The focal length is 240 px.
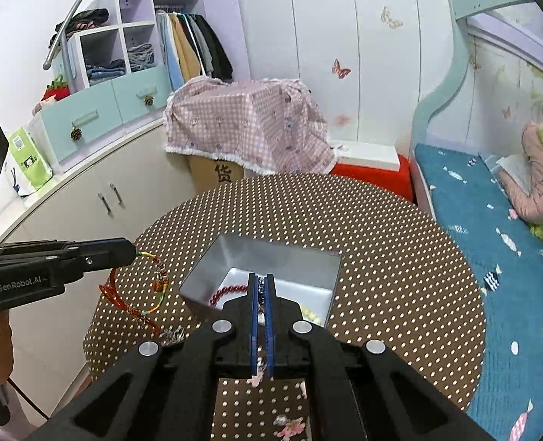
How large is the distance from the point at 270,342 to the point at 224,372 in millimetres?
19

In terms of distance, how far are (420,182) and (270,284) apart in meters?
1.274

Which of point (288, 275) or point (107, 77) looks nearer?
point (288, 275)

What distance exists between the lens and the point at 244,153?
3.210ft

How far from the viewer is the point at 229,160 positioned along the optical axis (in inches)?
41.79

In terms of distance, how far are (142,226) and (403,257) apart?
107.1cm

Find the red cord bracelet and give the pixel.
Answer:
(128, 298)

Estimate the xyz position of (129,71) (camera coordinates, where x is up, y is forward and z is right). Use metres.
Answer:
(0.728, 0.816, -0.674)

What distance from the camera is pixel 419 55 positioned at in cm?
93.8

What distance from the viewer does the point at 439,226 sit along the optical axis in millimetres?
333

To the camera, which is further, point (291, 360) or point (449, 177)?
point (449, 177)

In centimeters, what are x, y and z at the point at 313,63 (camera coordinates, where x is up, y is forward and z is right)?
(100.7, 125.2, 28.3)

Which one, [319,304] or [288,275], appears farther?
[288,275]

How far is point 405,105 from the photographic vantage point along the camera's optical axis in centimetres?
119.2

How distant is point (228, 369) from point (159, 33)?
146.0 cm

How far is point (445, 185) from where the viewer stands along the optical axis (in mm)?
912

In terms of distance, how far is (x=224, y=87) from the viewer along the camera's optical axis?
1179 mm

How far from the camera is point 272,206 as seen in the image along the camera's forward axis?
1.398ft

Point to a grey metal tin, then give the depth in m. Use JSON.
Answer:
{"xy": [222, 268], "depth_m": 0.291}
